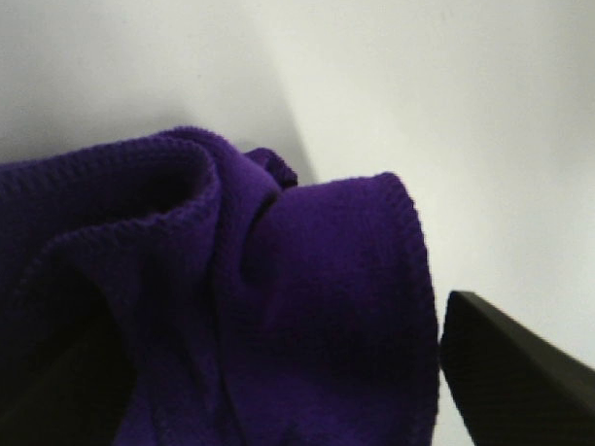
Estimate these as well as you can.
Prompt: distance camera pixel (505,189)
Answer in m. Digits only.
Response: 0.249

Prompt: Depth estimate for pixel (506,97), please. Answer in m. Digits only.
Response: 0.242

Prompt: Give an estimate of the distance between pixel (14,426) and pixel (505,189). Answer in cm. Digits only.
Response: 23.7

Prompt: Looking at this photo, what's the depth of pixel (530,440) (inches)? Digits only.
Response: 3.4

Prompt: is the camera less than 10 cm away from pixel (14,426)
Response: Yep.

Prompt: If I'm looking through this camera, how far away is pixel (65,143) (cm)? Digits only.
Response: 12.5

